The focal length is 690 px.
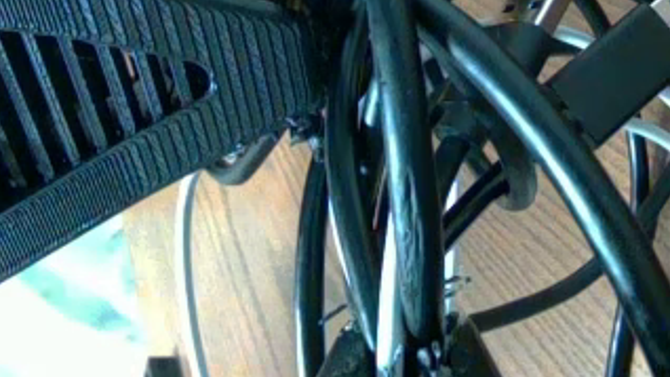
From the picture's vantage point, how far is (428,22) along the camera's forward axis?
7.8 centimetres

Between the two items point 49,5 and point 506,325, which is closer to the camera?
point 49,5

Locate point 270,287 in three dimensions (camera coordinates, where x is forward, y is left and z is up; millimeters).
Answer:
(393, 35, -55)

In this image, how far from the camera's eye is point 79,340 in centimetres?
96.1

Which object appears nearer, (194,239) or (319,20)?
(319,20)

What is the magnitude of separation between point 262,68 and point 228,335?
0.369m

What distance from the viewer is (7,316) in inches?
35.75

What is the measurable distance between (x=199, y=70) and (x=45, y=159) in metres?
0.027

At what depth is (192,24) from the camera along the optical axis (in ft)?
0.312

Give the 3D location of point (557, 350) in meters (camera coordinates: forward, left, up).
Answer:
(0.193, -0.064, -0.046)

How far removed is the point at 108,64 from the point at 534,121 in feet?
0.197

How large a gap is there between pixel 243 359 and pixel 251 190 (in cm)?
10.1

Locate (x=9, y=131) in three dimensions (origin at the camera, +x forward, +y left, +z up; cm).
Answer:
(10.7, 4.9, 0.9)

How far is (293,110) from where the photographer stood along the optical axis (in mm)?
101

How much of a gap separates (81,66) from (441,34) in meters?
0.052

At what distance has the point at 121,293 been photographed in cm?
94.9

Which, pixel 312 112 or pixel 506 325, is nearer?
pixel 312 112

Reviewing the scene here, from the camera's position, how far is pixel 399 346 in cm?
8.5

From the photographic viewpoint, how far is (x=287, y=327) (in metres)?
0.365

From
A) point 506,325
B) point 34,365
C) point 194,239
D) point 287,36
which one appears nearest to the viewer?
point 287,36

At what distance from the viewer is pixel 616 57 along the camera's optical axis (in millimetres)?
103

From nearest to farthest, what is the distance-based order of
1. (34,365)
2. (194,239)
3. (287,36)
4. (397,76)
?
(397,76), (287,36), (194,239), (34,365)
